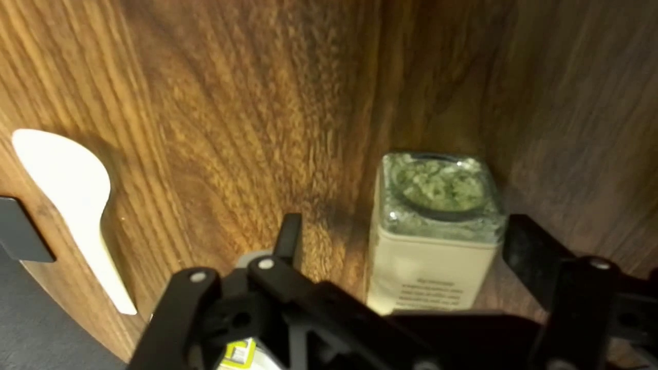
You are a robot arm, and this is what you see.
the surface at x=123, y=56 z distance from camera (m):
0.138
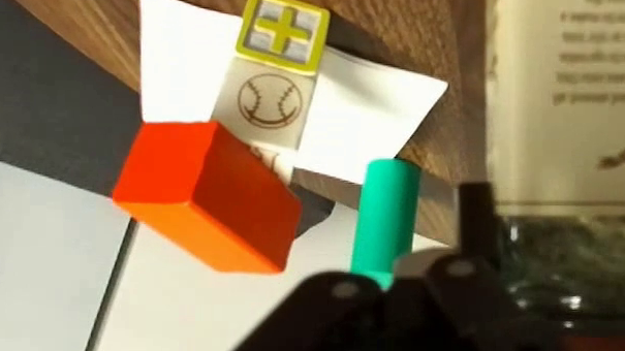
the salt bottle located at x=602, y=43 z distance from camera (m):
0.132
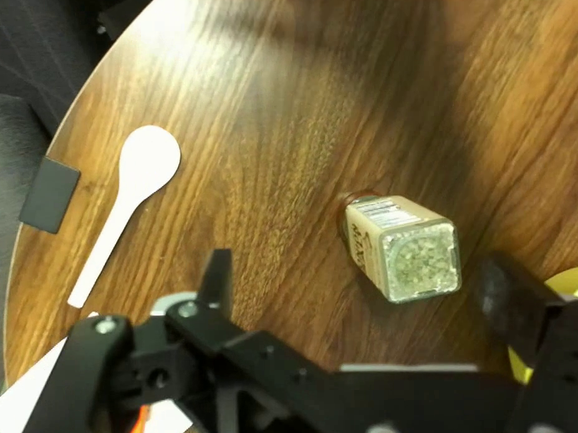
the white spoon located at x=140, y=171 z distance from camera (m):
0.310
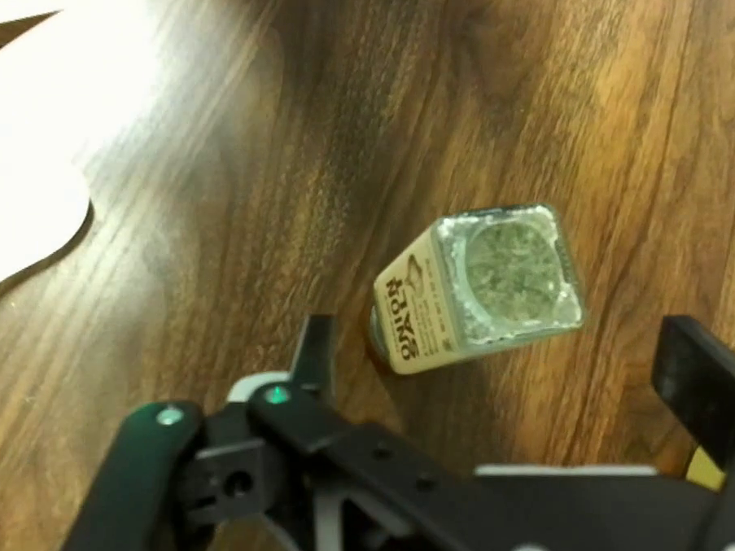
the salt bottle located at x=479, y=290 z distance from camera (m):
0.172
